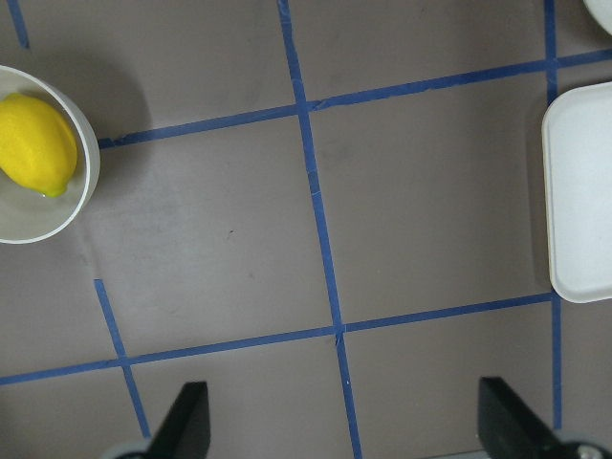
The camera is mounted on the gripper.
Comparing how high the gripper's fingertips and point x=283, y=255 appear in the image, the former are lower.
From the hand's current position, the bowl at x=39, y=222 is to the left.
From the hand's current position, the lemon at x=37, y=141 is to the left.
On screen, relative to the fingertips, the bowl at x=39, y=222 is higher.
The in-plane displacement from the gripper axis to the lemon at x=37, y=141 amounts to 0.246 meters left and 0.109 meters up.
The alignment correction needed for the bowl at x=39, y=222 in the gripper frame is 0.270 meters left and 0.035 meters up.
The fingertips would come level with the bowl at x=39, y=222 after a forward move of 0.270 meters.
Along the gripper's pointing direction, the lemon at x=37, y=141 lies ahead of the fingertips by 0.235 meters.
